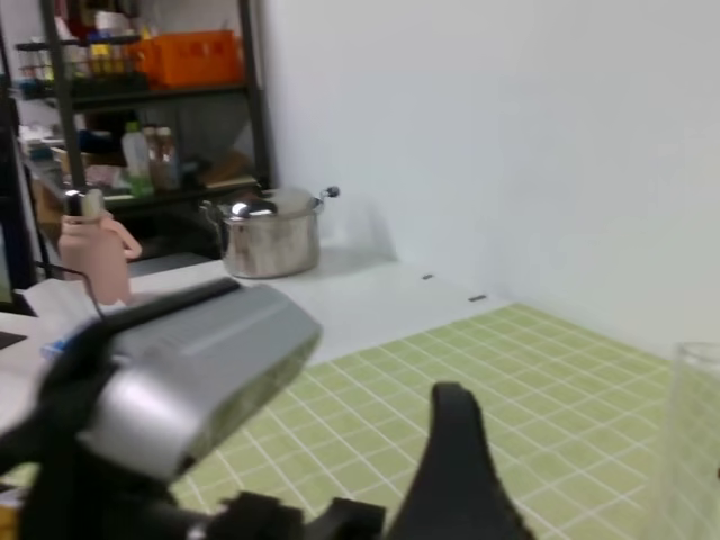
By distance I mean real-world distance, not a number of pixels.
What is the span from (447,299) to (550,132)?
1.067 ft

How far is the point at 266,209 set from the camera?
1297mm

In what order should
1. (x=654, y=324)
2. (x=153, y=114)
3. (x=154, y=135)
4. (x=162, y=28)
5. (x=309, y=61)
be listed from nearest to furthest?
(x=654, y=324) < (x=309, y=61) < (x=154, y=135) < (x=153, y=114) < (x=162, y=28)

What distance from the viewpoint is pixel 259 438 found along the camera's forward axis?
734mm

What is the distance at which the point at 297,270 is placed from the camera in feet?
4.398

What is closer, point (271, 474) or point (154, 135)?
point (271, 474)

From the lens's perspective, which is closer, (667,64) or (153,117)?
(667,64)

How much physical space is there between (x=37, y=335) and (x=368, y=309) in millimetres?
512

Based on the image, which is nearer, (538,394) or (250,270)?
(538,394)

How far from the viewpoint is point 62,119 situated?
165.7 cm

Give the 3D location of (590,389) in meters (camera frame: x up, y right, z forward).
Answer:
(-0.115, 0.278, 0.789)

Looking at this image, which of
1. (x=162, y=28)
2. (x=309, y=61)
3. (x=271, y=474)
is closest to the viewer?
(x=271, y=474)

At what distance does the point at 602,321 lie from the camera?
3.067 feet

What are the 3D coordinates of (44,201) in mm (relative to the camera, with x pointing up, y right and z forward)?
(295, -1022, 2325)

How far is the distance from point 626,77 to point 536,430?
437mm

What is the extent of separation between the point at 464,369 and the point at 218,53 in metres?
1.251

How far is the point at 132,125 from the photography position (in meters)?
1.794

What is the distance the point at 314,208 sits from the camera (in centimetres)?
134.9

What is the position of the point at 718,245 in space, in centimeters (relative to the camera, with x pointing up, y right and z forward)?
(4.8, 41.1, 76.5)

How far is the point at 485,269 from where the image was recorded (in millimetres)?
1135

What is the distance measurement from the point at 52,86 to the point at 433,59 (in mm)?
1079

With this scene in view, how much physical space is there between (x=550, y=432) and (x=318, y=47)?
105.1 centimetres

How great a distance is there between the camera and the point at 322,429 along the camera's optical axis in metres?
0.742
